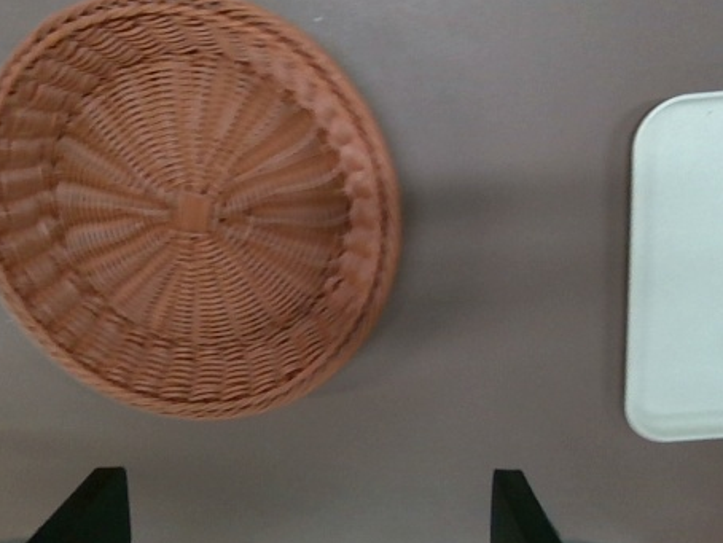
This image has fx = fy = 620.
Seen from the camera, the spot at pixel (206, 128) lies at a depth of 43.3cm.
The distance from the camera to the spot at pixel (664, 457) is 50.5cm.
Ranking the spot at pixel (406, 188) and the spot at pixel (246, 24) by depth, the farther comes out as the spot at pixel (406, 188).
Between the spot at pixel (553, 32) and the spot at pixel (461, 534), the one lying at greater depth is the spot at pixel (461, 534).
